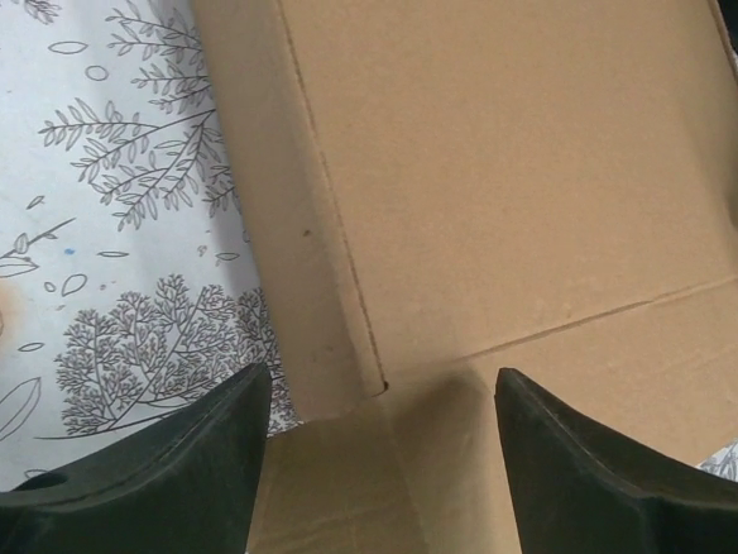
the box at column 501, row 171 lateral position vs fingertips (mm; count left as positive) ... -37
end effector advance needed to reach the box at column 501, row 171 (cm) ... 6.9
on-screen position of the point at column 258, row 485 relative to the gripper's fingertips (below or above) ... below
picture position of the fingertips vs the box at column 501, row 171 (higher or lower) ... lower
